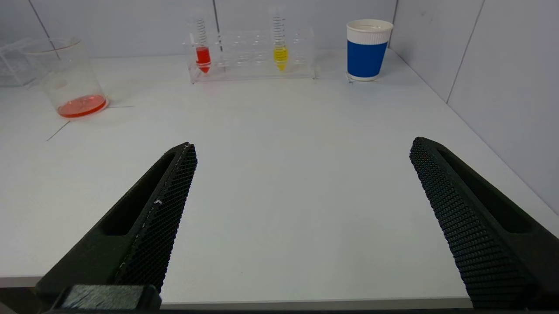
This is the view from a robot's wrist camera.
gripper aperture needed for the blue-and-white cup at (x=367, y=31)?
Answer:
6.4cm
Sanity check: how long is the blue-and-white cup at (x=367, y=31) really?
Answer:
11.1cm
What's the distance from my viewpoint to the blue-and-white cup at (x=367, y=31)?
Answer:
45.6cm
